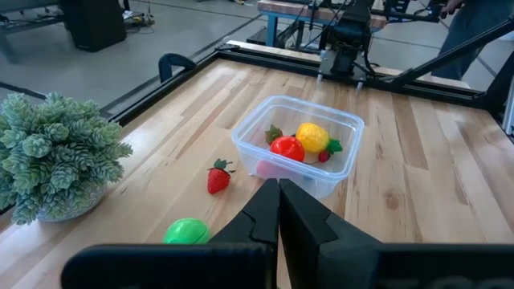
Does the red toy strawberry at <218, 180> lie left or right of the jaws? left
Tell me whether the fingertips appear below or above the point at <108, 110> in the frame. below
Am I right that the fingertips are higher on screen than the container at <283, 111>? no
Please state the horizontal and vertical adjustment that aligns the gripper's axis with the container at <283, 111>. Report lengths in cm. right: 3.3cm, then down: 4.7cm
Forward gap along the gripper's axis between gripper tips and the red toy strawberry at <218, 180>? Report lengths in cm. approximately 22.8cm
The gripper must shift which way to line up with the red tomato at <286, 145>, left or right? right
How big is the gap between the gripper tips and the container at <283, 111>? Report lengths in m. approximately 0.382m
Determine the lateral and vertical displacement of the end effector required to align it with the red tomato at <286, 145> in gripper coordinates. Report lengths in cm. right: 2.9cm, then down: 7.6cm
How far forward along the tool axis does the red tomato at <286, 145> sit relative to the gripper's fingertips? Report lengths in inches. approximately 10.7in
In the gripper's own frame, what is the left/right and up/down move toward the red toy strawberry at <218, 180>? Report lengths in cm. left: 6.7cm, then down: 11.2cm
